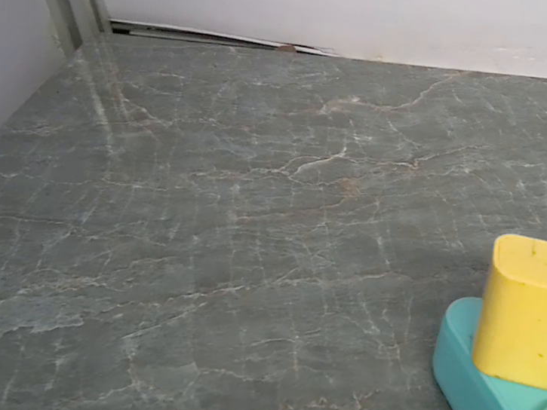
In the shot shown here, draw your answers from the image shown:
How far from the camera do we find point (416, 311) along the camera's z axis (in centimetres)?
23.7

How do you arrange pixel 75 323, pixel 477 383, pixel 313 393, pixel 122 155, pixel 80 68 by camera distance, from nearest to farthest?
1. pixel 477 383
2. pixel 313 393
3. pixel 75 323
4. pixel 122 155
5. pixel 80 68

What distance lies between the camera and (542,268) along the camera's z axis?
151mm

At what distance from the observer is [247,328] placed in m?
0.243

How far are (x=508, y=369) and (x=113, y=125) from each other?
0.298 m

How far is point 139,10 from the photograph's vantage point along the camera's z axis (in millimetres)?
480

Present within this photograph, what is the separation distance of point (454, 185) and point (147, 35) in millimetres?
299

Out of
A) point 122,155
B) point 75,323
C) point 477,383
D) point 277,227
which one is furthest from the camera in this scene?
point 122,155

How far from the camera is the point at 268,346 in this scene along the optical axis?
23.4 centimetres

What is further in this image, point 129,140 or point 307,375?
point 129,140

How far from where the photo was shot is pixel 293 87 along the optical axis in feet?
1.313

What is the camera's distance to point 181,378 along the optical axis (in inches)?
9.01

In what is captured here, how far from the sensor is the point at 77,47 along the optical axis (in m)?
0.470

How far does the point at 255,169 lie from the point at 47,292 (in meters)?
0.123

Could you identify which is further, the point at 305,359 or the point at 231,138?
the point at 231,138

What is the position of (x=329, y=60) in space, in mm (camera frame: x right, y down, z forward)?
(49, -112, 431)

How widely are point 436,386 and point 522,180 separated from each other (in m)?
0.156

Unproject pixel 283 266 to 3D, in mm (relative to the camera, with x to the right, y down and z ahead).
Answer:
(7, 30, 268)

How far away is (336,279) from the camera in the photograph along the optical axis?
257 millimetres

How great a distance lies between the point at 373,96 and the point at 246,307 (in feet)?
0.662

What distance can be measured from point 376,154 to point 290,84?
10.7cm

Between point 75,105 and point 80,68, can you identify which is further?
point 80,68

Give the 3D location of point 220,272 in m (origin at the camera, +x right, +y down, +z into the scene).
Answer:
(-0.023, 0.032, 0.270)
